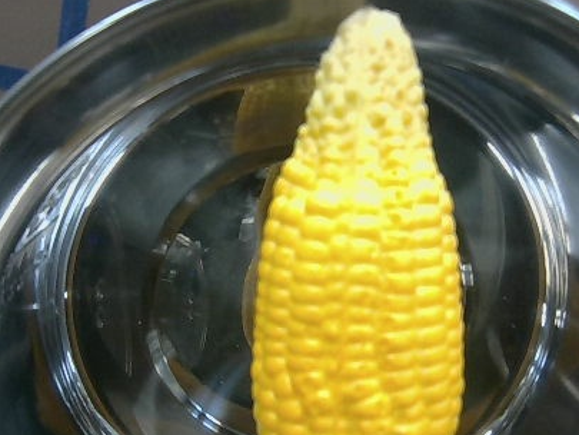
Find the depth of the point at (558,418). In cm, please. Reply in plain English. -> The distance between the lens and the point at (558,418) is 24.7 cm.
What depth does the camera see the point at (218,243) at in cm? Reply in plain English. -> In camera coordinates, the point at (218,243) has a depth of 27.6 cm.
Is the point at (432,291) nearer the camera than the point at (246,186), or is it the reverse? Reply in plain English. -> Comparing the point at (432,291) with the point at (246,186), the nearer to the camera is the point at (432,291).
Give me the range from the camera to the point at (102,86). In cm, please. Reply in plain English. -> In this image, the depth of the point at (102,86) is roughly 15.8 cm.
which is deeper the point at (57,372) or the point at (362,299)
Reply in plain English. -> Comparing the point at (57,372) with the point at (362,299), the object at greater depth is the point at (57,372).
